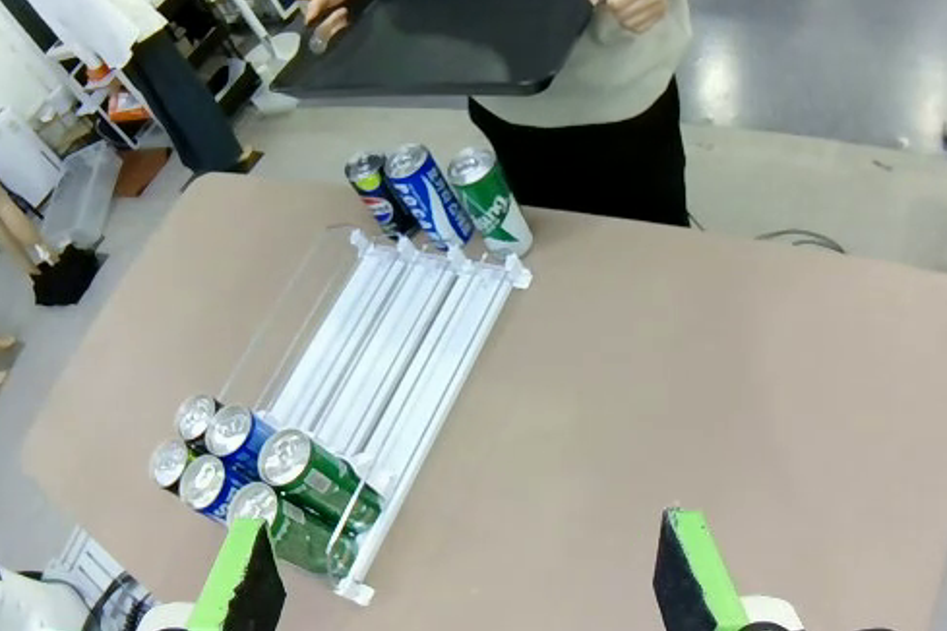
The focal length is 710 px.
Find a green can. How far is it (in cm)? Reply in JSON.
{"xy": [308, 475], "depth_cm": 55.3}
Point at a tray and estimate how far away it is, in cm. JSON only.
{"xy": [475, 28], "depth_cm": 74.1}
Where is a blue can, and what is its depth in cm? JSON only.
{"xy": [239, 434], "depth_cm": 59.1}
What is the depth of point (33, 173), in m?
3.503
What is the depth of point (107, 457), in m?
0.856
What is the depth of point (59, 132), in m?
3.672
